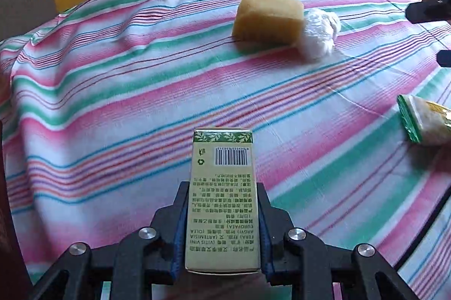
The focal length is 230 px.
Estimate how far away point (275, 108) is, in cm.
16.8
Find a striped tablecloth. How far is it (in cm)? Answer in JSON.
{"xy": [145, 105], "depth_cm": 16.7}
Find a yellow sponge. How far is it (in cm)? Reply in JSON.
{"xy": [268, 18], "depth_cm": 20.0}
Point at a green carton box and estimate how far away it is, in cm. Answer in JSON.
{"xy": [222, 196], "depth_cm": 9.3}
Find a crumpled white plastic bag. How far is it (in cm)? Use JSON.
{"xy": [320, 32], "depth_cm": 18.7}
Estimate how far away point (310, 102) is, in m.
0.17
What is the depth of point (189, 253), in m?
0.08
